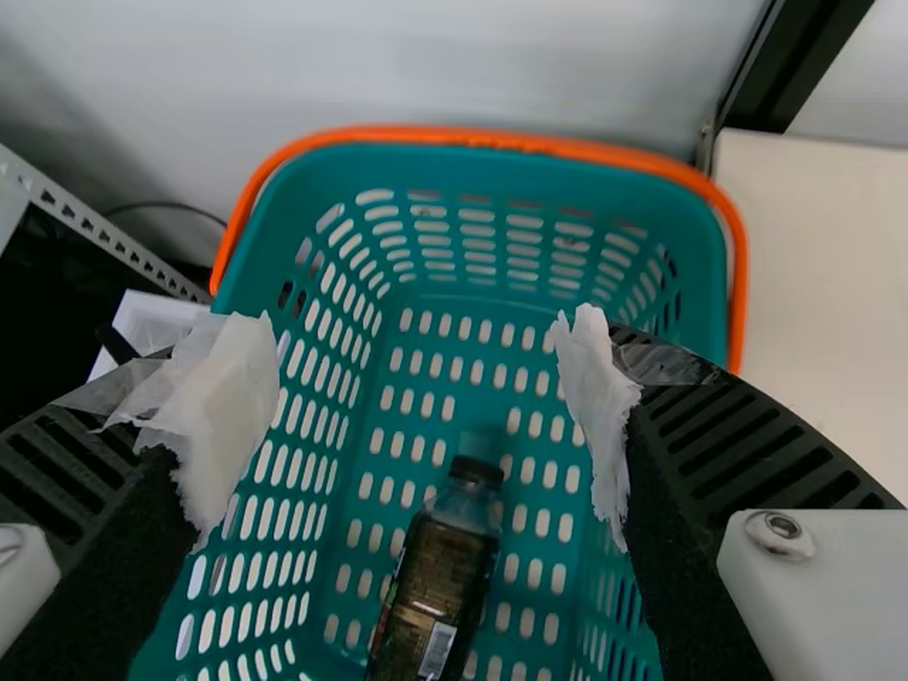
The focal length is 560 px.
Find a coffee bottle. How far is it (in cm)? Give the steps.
Location: (437, 582)
Opposite edges: (402, 550), (490, 579)
Size in pixels = √((490 − 402)² + (579 − 550)²) = 93 px
Physical size ≈ 6.2 cm
Depth = focal length × physical size ÷ size in pixels = 560 × 6.2 ÷ 93 = 37.3 cm
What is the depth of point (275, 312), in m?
0.338
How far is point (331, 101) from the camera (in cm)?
51.6
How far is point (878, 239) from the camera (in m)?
0.331
